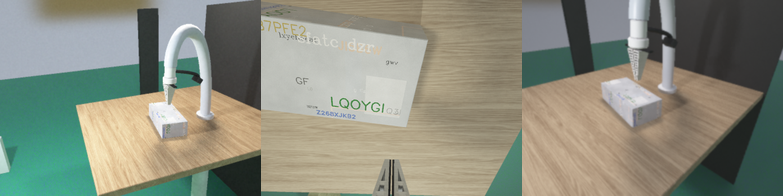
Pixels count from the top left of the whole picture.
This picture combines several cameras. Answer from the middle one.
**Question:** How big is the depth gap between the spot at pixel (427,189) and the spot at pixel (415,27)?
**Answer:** Looks like 24.7 cm.

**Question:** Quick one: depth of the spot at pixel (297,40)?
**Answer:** 16.9 cm from the camera.

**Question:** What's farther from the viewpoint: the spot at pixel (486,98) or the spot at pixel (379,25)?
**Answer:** The farther one is the spot at pixel (486,98).

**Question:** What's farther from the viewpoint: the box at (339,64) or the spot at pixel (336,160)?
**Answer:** It would be the spot at pixel (336,160).

